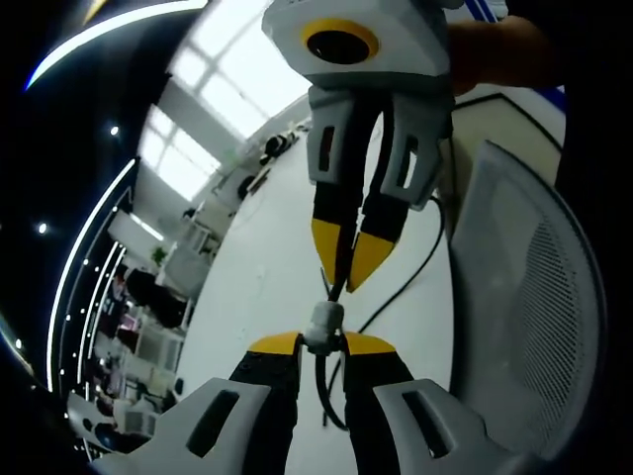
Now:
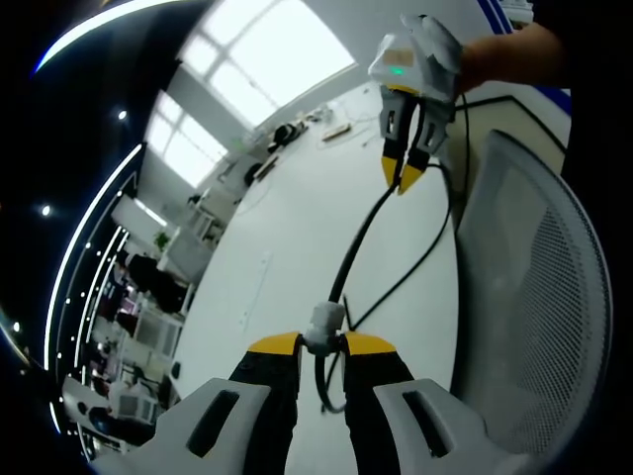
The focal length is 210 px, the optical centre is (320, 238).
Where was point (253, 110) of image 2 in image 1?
[244, 122]
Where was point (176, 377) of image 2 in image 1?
[179, 393]
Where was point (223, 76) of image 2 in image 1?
[212, 88]
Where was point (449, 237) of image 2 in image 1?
[443, 248]
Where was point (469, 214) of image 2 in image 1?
[462, 224]
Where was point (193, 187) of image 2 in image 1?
[188, 201]
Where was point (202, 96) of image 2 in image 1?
[193, 109]
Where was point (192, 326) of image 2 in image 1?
[192, 340]
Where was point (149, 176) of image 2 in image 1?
[144, 191]
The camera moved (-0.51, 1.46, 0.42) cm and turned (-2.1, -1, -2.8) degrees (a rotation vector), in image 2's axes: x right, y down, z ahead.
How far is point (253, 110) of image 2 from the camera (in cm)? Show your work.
Match in image 1: (244, 122)
Lens distortion: too large to triangulate
Depth ≈ 214.9 cm
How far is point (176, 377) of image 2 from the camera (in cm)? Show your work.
Match in image 1: (179, 393)
Lens distortion: too large to triangulate
Depth ≈ 65.4 cm
